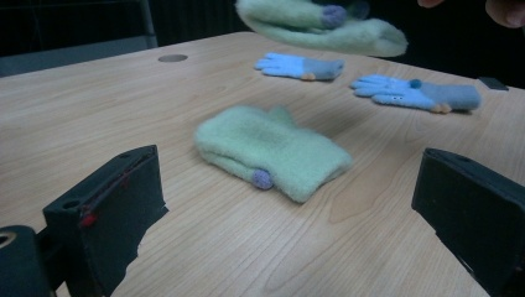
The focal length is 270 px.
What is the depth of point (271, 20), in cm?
18.1
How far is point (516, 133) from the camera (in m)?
0.258
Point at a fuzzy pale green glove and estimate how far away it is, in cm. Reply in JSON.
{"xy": [273, 152], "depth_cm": 19.6}
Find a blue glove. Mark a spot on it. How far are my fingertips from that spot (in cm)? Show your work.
Where the fingertips would meet: pixel (285, 166), depth ≈ 11.4 cm
Blue glove: pixel (297, 67), depth ≈ 38.9 cm
Ahead = object depth - fingertip depth = 38.9 - 11.4 = 27.5 cm
Right of the fingertips ≈ 4.1 cm
Down from the fingertips ≈ -12.5 cm
Total distance = √(ahead² + right² + down²) = √(27.5² + 4.1² + (-12.5)²) = 30.5 cm
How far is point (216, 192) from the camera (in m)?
0.188
